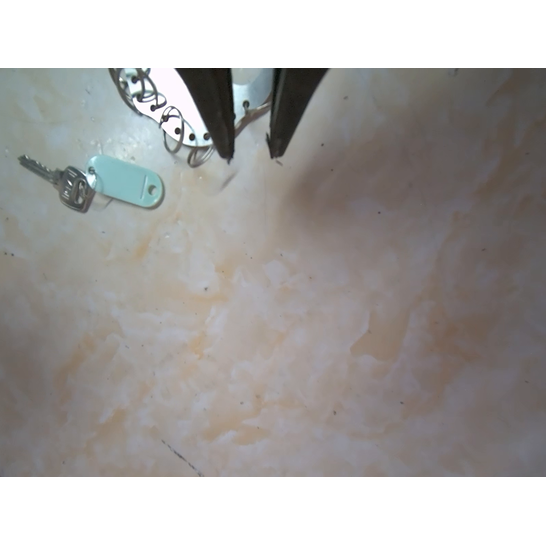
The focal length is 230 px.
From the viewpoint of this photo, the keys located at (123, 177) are 13.9 centimeters away.
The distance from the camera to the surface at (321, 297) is 15.4 centimeters.
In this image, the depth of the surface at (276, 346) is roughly 15.8 centimeters.
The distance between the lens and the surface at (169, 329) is 15.6 centimeters.
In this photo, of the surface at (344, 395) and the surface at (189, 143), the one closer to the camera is the surface at (189, 143).
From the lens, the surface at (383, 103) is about 13.8 centimeters away.
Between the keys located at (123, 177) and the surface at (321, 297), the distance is 14.6 centimeters.
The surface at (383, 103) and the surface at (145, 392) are 23.5 centimeters apart.
